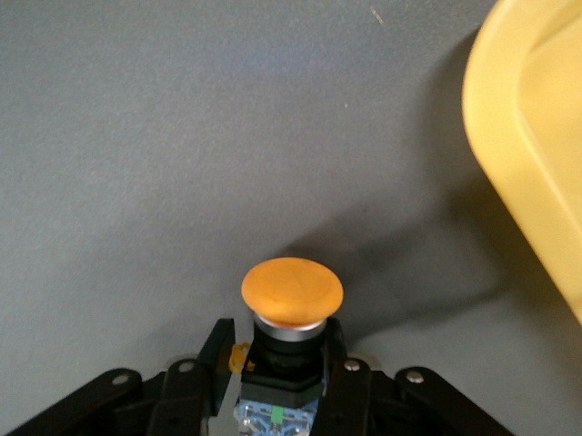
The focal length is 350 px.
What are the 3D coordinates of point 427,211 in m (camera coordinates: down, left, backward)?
(-0.003, -0.055, -0.145)

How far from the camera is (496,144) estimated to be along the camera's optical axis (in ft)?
0.341

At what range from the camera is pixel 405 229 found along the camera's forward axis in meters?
0.148

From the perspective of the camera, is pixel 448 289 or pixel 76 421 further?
pixel 448 289

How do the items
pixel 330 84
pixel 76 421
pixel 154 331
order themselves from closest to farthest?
pixel 76 421 < pixel 330 84 < pixel 154 331

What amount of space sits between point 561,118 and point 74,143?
19.2 cm

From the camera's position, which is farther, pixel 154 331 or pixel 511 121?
pixel 154 331

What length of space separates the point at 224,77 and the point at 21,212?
117mm

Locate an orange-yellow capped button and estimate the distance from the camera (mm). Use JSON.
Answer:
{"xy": [291, 294], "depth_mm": 125}

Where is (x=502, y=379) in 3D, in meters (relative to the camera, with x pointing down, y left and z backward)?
(0.077, -0.101, -0.169)

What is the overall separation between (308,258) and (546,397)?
136mm

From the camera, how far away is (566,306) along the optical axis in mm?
152

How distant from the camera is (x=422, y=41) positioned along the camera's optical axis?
12.4 cm

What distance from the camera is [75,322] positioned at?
18.3cm

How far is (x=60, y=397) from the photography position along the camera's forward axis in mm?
202

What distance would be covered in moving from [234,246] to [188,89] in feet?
0.225

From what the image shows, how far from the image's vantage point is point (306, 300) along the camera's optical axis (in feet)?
0.405

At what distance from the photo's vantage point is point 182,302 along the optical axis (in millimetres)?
172

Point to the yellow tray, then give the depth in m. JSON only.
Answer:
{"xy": [536, 154], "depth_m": 0.104}
